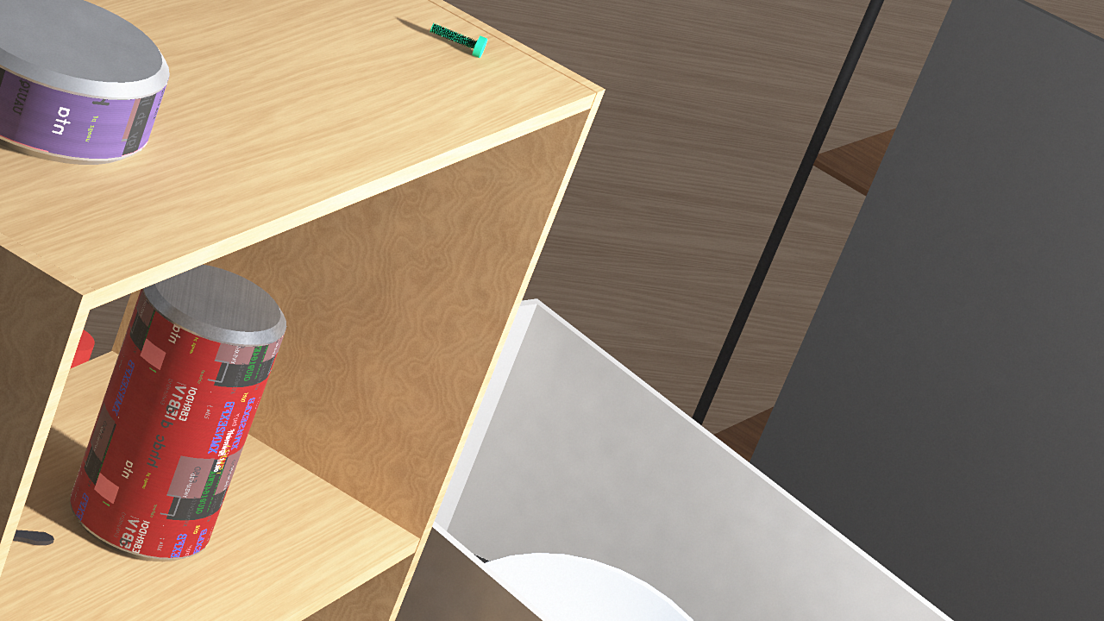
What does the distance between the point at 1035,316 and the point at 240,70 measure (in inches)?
25.85

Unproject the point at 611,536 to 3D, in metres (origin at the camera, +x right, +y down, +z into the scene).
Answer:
(0.035, 0.132, 1.931)

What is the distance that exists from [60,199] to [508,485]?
80.8cm

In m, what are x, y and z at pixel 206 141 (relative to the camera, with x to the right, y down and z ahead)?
(-0.135, -0.066, 1.291)

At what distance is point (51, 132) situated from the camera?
1.216 metres

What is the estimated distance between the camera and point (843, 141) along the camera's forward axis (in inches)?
232.51

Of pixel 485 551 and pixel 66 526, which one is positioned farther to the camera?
pixel 485 551

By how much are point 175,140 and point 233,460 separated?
0.235 metres

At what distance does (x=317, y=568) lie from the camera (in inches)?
60.21

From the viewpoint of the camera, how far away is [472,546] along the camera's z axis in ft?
6.580

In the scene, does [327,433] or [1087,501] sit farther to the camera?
[1087,501]

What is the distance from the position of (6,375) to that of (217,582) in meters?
0.342

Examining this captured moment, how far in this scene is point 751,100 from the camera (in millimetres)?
5923

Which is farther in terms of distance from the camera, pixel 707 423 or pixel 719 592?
pixel 707 423

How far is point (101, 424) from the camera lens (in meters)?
1.471

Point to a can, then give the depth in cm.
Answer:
(177, 413), 144.6 cm

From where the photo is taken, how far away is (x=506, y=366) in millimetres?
1966

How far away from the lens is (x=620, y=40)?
5.960 metres
